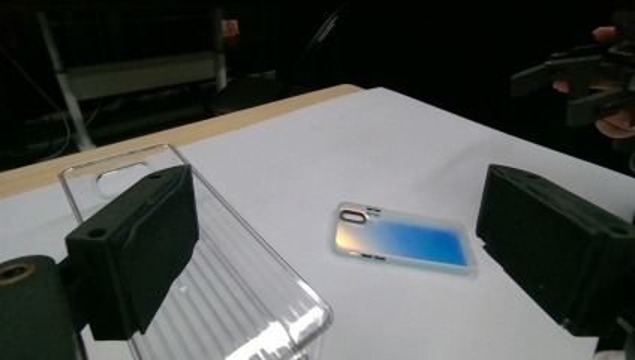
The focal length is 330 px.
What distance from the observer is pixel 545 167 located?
1.703 feet

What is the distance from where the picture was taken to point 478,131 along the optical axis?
0.615m

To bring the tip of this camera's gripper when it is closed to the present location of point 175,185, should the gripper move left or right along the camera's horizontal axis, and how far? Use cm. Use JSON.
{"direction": "left", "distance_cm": 4.8}

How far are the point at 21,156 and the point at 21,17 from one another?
0.624 metres

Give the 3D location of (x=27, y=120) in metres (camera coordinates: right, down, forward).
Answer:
(-1.403, -0.285, 1.568)

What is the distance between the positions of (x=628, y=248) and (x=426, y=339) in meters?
0.234

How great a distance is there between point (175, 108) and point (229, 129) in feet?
5.335

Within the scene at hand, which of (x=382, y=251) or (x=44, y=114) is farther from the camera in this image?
(x=44, y=114)

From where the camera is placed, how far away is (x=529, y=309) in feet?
0.958

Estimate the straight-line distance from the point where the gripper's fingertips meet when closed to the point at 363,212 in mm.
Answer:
278

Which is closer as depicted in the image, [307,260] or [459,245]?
[307,260]

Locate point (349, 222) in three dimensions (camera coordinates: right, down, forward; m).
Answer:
(0.039, 0.049, 0.368)

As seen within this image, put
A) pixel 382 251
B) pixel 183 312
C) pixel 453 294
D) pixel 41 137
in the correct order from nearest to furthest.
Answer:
pixel 183 312 < pixel 453 294 < pixel 382 251 < pixel 41 137

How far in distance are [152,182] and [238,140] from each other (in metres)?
0.423

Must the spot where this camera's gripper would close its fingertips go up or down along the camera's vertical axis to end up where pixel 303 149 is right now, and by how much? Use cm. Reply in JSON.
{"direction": "up", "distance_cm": 5.2}

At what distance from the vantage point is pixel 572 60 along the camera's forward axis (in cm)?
34.2

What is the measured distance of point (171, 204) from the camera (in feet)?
0.271

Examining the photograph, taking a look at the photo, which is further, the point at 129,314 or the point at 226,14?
the point at 226,14

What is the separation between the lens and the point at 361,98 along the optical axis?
690 millimetres

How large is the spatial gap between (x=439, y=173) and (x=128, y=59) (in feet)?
6.229

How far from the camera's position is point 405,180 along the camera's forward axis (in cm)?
44.9

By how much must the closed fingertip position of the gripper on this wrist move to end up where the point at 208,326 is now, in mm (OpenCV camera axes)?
(-94, 108, 140)

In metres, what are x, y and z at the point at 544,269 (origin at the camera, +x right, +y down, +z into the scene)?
(0.053, 0.021, 0.074)

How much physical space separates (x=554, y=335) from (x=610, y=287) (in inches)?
10.95

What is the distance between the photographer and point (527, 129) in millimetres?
875

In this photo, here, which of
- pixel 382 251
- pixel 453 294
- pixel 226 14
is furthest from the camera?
pixel 226 14

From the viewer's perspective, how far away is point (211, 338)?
0.246m
